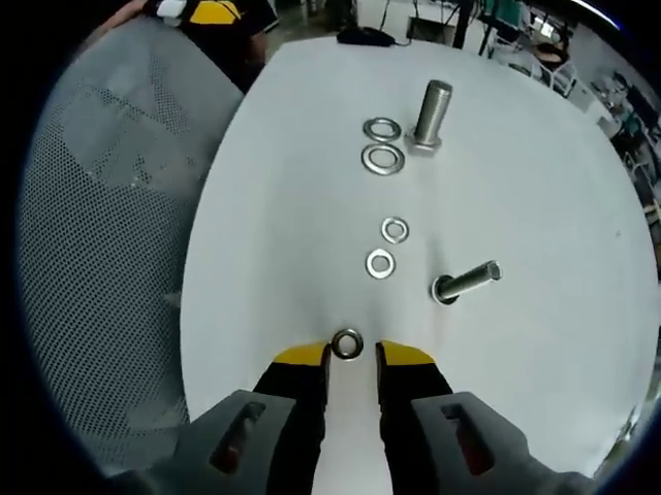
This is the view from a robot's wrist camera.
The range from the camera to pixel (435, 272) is 0.138 m.
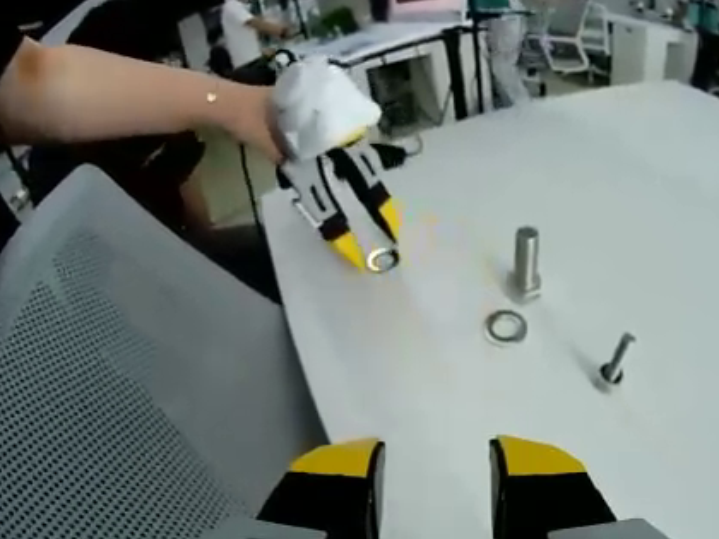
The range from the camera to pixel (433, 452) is 0.221 m.
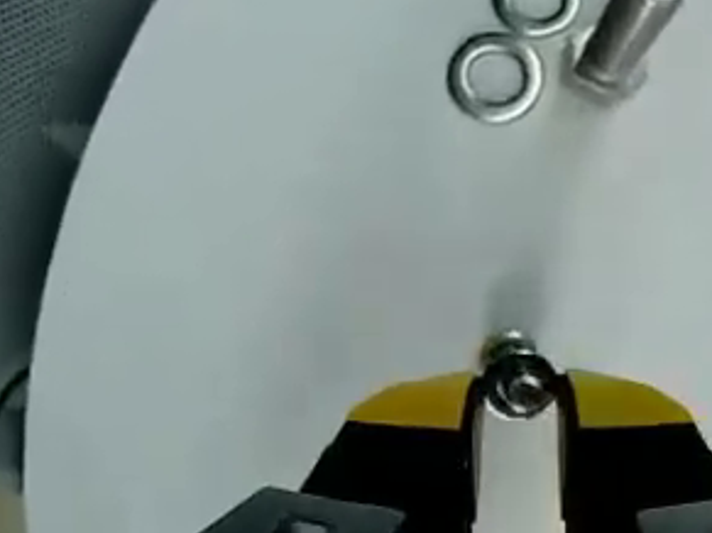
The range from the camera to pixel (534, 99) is 0.173 m.
